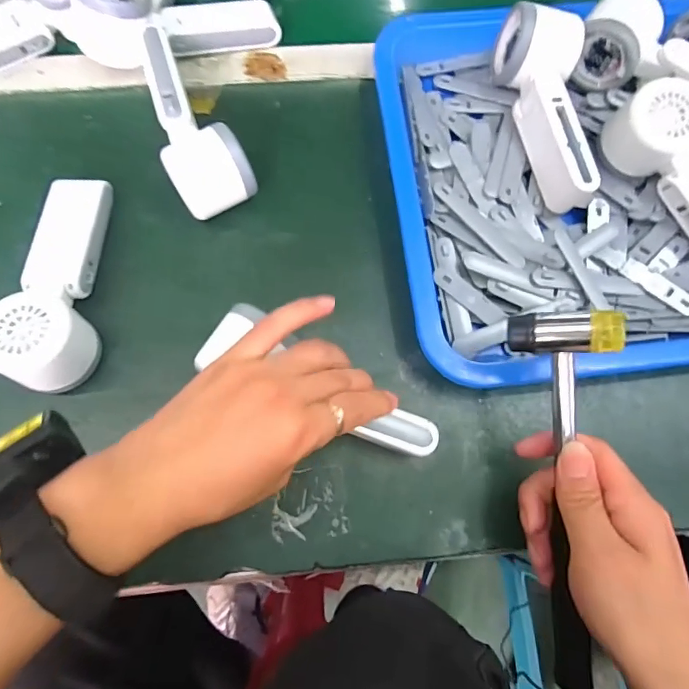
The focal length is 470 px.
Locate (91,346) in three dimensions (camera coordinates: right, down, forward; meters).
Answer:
(-0.180, 0.002, 0.333)

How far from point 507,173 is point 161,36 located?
0.30m

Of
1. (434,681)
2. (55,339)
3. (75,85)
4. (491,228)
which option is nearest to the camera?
(434,681)

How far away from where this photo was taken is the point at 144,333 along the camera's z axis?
0.37 metres

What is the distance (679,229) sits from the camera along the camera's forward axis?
1.232 ft

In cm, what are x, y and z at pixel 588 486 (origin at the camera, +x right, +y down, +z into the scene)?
(13.7, 8.0, 26.5)

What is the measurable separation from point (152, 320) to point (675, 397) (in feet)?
1.34

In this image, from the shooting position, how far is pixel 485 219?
0.37m

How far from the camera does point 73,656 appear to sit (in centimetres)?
43.0

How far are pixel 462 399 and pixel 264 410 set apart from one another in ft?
0.56

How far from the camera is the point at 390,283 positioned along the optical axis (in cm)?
37.6

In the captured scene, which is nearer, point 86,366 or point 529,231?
point 86,366

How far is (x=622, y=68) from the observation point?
14.99 inches

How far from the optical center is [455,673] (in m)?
0.21

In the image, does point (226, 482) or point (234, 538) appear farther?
point (234, 538)

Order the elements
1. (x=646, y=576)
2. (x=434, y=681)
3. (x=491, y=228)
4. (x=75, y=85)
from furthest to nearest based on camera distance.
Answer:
(x=75, y=85)
(x=491, y=228)
(x=646, y=576)
(x=434, y=681)

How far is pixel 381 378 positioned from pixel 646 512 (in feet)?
0.59

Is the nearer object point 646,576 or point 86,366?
point 646,576

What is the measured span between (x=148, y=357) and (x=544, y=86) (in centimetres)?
37.5

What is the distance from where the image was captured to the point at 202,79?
0.41 metres

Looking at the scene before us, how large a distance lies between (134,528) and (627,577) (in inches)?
9.51

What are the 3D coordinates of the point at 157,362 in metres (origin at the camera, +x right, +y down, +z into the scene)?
(-0.151, 0.014, 0.377)

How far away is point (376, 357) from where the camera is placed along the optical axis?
1.172ft
